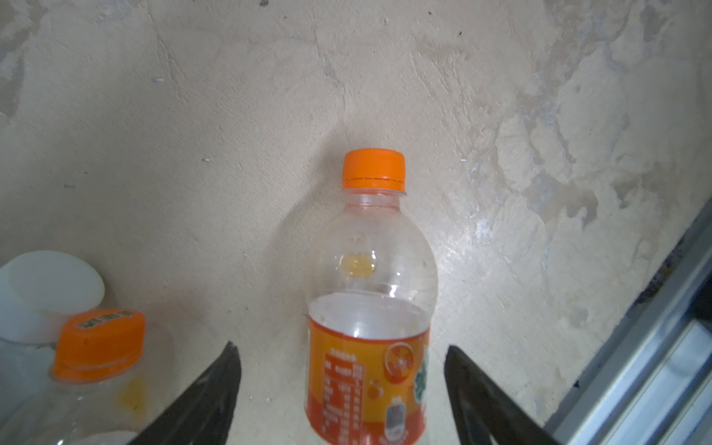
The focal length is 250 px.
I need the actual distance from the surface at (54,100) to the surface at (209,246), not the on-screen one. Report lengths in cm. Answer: 12.2
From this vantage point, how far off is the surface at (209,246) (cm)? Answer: 14.9
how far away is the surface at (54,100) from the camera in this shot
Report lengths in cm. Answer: 14.7
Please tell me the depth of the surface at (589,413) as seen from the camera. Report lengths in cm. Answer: 16.0
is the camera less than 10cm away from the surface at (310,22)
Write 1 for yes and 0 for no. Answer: 0
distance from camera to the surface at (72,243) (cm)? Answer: 14.7
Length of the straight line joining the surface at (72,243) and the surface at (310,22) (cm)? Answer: 18.8
